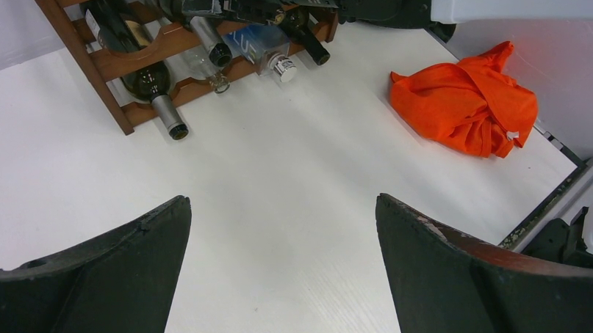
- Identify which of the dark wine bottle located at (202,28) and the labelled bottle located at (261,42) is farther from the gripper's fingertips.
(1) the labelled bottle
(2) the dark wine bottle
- (1) the labelled bottle
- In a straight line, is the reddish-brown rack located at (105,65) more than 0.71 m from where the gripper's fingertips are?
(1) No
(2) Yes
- (1) No
